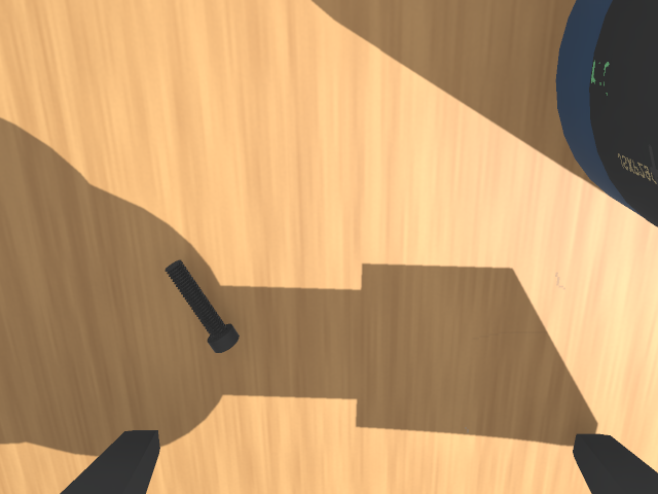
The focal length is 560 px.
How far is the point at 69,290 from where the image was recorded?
11.8cm

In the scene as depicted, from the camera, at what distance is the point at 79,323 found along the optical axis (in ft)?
0.398

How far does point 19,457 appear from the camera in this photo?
0.135m

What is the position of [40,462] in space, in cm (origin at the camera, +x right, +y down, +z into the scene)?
(-7.0, 5.3, 13.6)

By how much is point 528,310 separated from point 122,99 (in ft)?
0.299

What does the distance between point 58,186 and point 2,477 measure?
0.259ft

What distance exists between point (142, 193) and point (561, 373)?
9.7cm

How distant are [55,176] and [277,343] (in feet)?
0.185

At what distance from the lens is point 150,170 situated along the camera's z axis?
108 mm

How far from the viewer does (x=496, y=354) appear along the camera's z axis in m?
0.121

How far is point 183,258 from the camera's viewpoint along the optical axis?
4.52 inches

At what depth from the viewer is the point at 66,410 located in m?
0.130

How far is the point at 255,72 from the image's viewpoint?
0.332 feet

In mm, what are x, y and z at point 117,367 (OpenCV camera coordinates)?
(-48, 27, 125)
